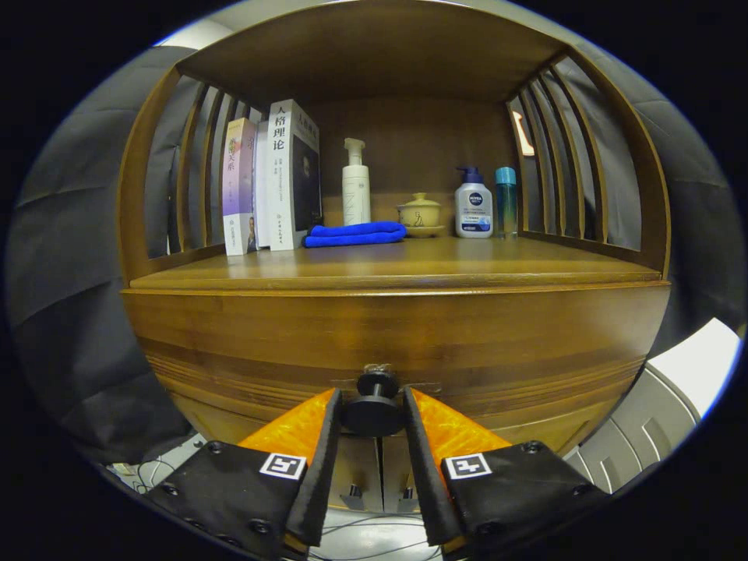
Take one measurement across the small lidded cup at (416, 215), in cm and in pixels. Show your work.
Real span ≈ 6.9 cm
Opposite edges: (399, 218), (442, 212)
Span in the image = sqrt((442 - 399)^2 + (218 - 212)^2) = 43 px
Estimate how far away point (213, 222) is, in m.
0.31
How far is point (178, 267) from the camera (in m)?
0.24
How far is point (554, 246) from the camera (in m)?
0.28
